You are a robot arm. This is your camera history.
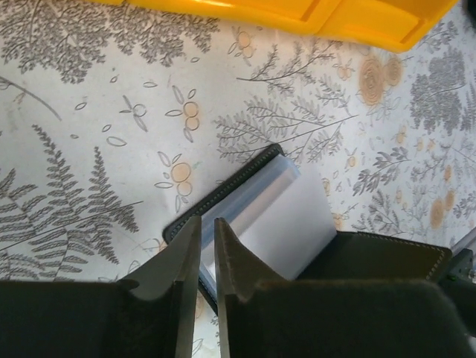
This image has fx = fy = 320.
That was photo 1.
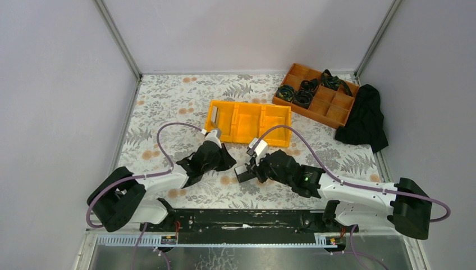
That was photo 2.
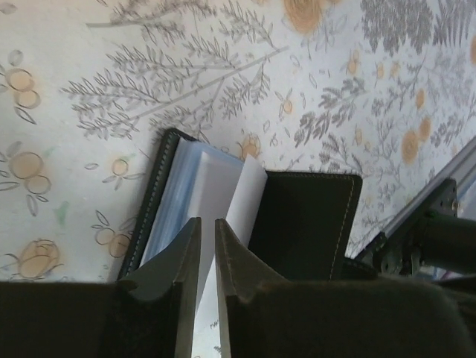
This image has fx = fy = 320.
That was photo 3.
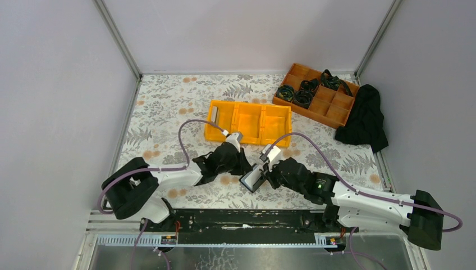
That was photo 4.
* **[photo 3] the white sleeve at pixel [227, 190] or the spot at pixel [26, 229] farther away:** the white sleeve at pixel [227, 190]
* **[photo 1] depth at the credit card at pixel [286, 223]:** 22 cm
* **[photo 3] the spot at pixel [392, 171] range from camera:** 36 cm
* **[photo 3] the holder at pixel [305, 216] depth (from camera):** 19 cm
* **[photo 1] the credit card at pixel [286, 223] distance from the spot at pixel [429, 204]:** 28 cm
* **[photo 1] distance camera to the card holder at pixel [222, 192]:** 20 cm
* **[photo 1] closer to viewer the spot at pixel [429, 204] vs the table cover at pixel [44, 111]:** the table cover at pixel [44, 111]
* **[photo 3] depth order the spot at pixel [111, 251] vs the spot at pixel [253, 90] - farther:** the spot at pixel [253, 90]
